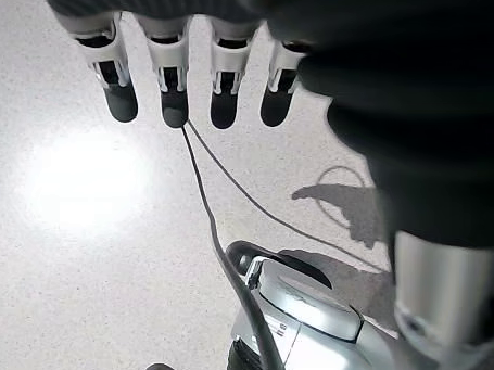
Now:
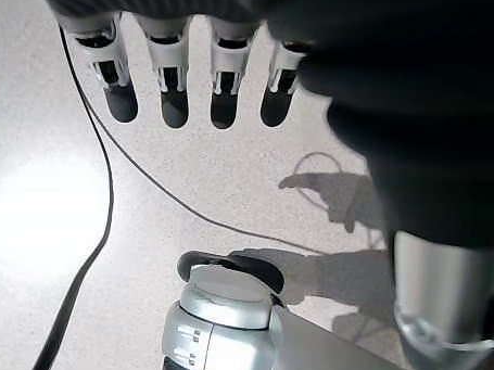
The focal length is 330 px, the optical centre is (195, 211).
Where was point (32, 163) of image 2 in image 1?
[104, 126]
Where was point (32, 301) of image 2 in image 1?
[82, 258]
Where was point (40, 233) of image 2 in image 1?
[100, 195]
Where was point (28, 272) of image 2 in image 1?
[83, 231]
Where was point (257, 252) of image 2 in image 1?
[310, 255]
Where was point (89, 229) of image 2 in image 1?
[147, 200]
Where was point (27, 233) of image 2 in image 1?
[88, 193]
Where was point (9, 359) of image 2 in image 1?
[52, 309]
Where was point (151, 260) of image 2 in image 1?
[201, 242]
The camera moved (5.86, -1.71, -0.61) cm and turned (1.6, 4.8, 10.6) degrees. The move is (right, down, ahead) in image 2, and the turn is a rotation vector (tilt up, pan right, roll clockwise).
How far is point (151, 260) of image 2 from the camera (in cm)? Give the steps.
Match in image 1: (201, 242)
Lens distortion: small
Corrected for the turn = (201, 242) rotated by (-1.6, -4.8, -10.6) degrees = (180, 252)
Disparity in x = 180 - 151 = 29 px
Pixels from centre = 180 - 195 = -15 px
Depth = (focal length · move right - pixels from centre · move ahead) / disparity = (330 · 5.86 - (-15) · (-0.61)) / 29 = (1933.8 - 9.15) / 29 = 1924.65 / 29 = 66.4 cm
